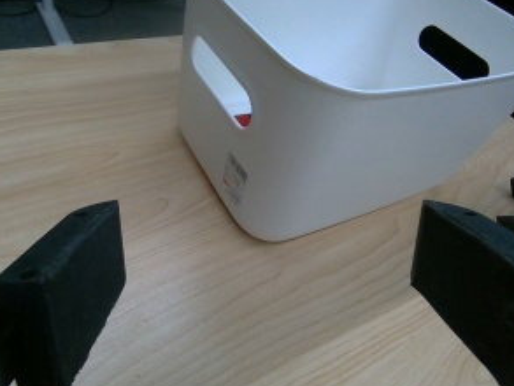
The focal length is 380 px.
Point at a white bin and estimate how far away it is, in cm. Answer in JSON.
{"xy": [400, 142], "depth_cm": 24.3}
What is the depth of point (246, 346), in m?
0.24
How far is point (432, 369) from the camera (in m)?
0.26
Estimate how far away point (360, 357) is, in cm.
25.6
